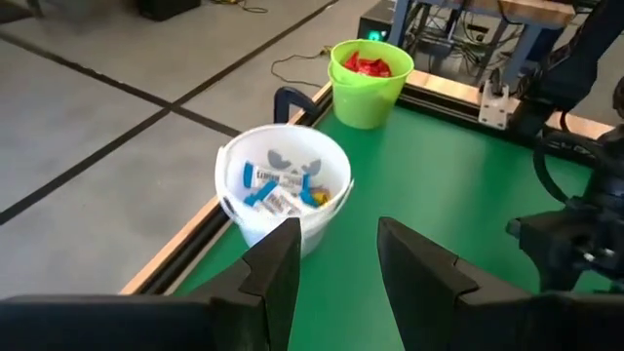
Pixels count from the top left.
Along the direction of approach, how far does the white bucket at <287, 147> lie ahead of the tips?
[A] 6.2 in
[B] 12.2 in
[B] 12.2 in
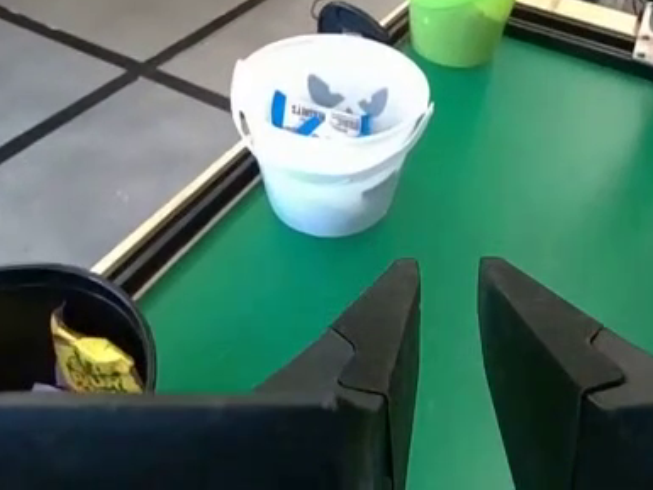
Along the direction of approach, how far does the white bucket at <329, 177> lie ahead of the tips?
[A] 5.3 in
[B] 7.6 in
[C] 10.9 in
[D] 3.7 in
[C] 10.9 in
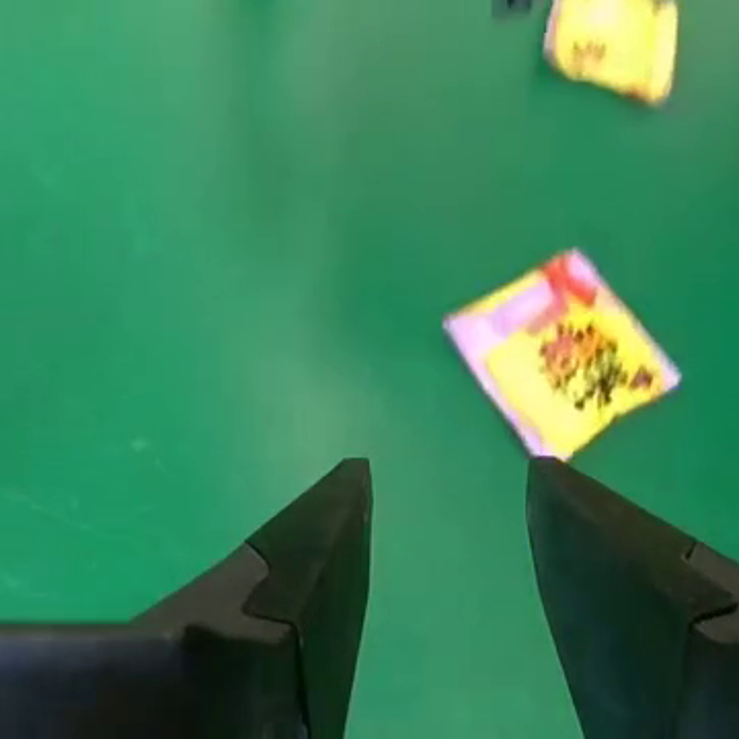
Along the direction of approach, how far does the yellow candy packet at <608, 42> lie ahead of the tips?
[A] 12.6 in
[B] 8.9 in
[A] 12.6 in
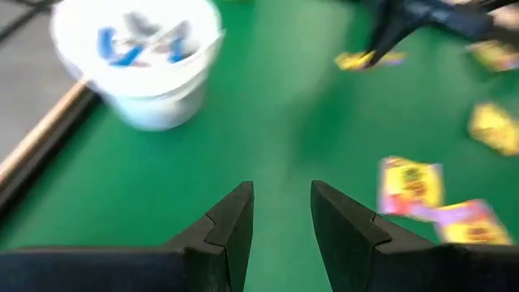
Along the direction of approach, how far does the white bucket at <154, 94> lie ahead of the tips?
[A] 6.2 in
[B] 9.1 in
[A] 6.2 in
